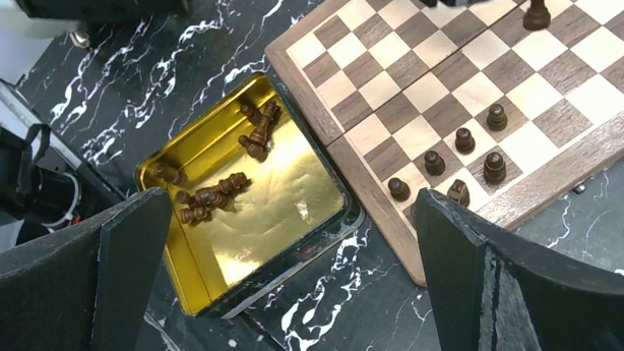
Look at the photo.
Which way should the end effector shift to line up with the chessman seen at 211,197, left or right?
Pretty sure it's left.
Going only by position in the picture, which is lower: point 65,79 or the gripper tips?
In the picture, the gripper tips appear lower than point 65,79.
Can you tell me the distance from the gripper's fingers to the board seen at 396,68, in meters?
0.280 m.
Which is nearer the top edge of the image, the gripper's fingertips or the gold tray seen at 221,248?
The gripper's fingertips are nearer the top of the image than the gold tray seen at 221,248.
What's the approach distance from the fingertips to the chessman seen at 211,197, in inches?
6.1 in from the fingertips.
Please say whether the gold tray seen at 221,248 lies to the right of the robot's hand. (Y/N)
N
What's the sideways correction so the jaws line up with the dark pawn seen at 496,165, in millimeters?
Maybe 136 mm right.
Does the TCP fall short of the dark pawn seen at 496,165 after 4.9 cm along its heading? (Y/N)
Y
